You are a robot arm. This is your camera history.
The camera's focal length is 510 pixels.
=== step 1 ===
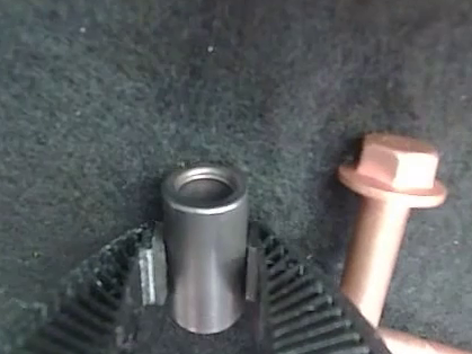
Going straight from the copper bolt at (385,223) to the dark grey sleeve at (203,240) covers 1.5 inches.
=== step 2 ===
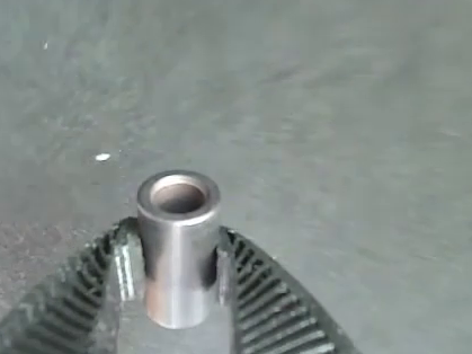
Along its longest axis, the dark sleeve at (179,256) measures 1.6 inches.
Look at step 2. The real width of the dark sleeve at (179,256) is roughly 0.7 inches.
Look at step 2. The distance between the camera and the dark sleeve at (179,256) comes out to 4.7 inches.
